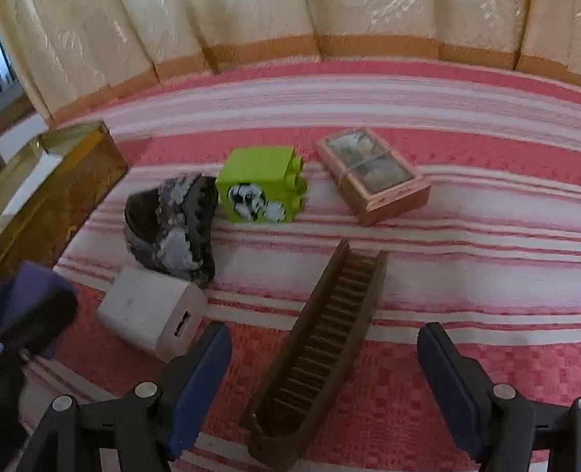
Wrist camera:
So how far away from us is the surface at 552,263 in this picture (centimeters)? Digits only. 12.3
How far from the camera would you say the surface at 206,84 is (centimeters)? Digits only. 37.5
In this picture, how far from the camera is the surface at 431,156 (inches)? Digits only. 7.7
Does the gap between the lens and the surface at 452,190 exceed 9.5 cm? yes
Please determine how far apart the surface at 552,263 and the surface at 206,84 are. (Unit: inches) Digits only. 16.4
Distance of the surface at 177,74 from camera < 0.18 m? no
